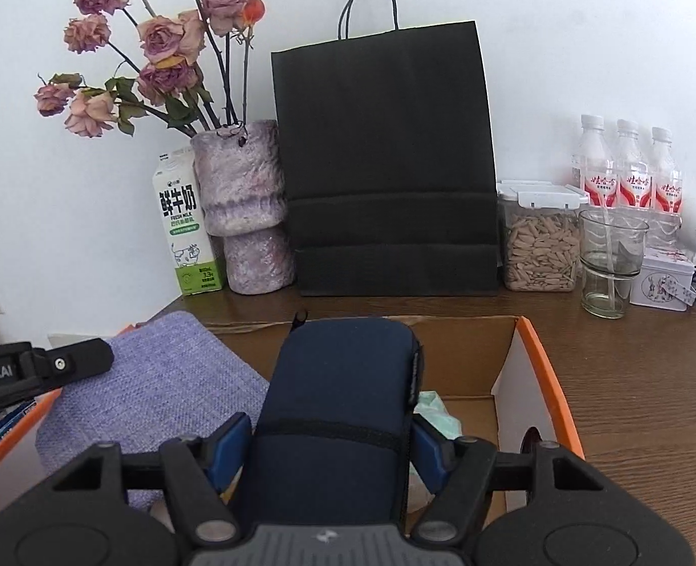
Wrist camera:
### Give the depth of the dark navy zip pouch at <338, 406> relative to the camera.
0.115 m

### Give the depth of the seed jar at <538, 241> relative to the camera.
0.403 m

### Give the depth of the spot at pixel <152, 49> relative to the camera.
0.321 m

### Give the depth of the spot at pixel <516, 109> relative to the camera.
0.442 m

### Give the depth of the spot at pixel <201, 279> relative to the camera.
0.563 m

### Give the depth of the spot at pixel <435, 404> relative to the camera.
0.188 m

